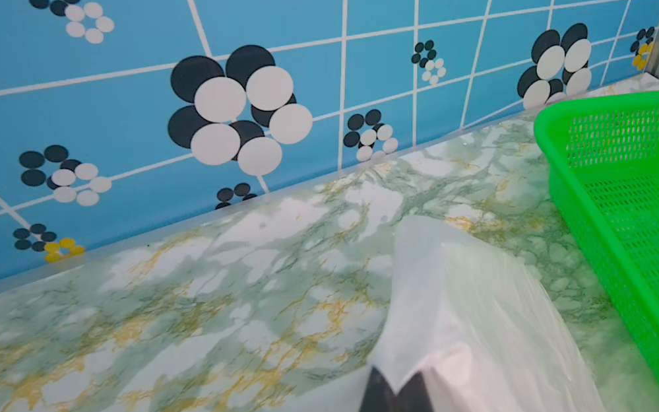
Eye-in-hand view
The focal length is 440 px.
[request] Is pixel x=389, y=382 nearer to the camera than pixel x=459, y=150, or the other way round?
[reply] Pixel x=389, y=382.
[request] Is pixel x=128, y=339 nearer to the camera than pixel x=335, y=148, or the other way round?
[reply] Pixel x=128, y=339.
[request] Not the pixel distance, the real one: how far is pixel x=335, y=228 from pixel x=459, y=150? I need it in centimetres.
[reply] 21.1 cm.
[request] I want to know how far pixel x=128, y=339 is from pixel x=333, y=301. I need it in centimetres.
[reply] 19.7 cm.
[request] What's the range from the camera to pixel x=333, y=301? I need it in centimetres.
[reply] 48.0 cm.
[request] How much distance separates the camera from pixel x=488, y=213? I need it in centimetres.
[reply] 53.0 cm.
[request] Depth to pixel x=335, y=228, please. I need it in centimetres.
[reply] 54.3 cm.
